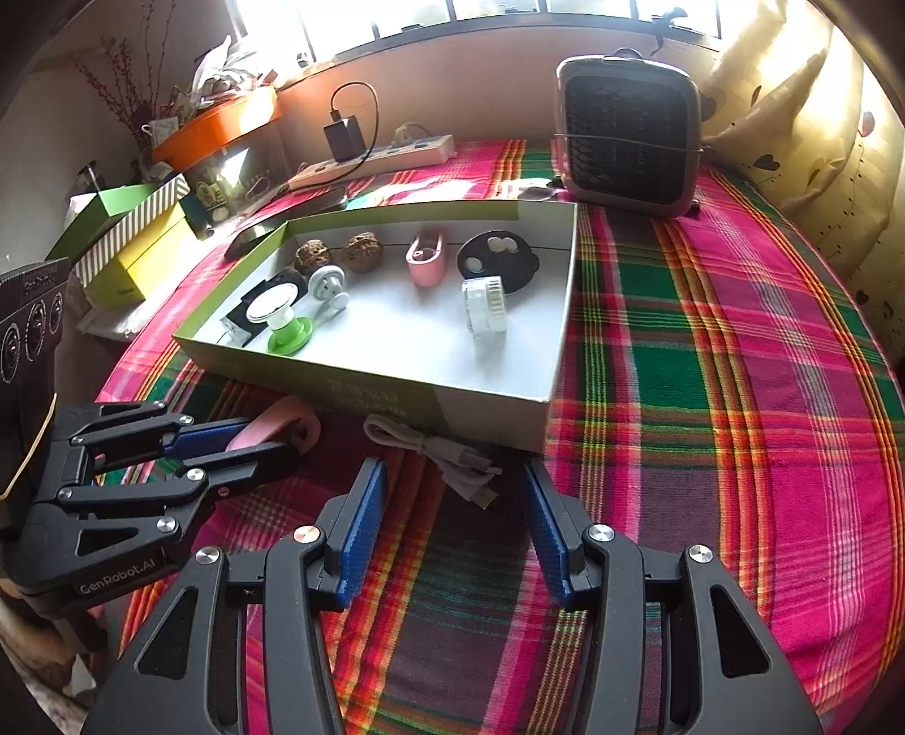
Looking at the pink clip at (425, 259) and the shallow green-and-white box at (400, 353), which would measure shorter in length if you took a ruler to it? the pink clip
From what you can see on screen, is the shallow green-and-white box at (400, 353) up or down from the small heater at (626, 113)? down
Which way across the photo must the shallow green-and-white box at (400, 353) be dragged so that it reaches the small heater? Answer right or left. right
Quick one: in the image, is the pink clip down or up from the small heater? down
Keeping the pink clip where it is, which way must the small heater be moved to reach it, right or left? left
